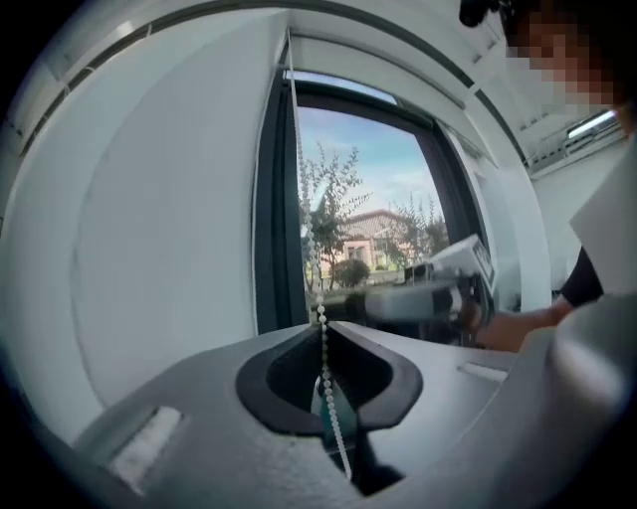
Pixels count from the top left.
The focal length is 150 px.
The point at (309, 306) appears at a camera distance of 0.28 m.
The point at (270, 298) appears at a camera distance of 0.23 m.
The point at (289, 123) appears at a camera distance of 0.34 m.
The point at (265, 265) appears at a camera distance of 0.23 m.
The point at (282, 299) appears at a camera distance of 0.27 m.
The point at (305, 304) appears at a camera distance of 0.28 m.
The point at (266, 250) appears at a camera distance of 0.24 m.
